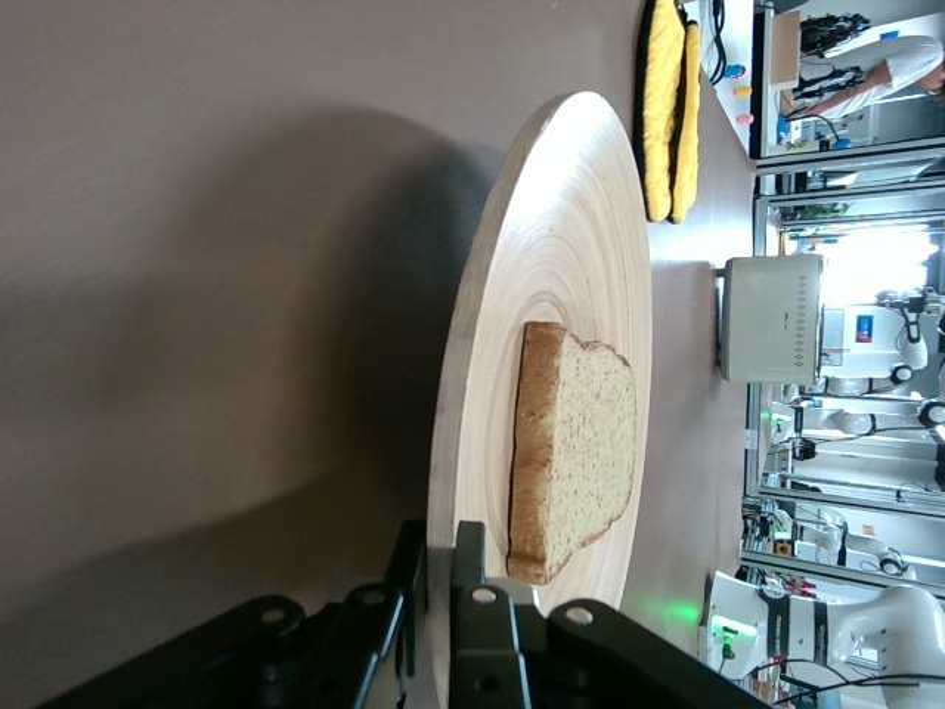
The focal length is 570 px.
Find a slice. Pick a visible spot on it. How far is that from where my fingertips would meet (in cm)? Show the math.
Where the fingertips would meet: at (441, 577), depth ≈ 16.4 cm
Slice: at (576, 412), depth ≈ 26.7 cm
Ahead = object depth - fingertip depth = 26.7 - 16.4 = 10.3 cm
Right of the fingertips ≈ 5.7 cm
Down from the fingertips ≈ -3.8 cm
Distance = sqrt(ahead^2 + right^2 + down^2) = sqrt(10.3^2 + 5.7^2 + (-3.8)^2) = 12.4 cm
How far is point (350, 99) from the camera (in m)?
0.22
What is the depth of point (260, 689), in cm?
10.8
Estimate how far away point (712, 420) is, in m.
1.13
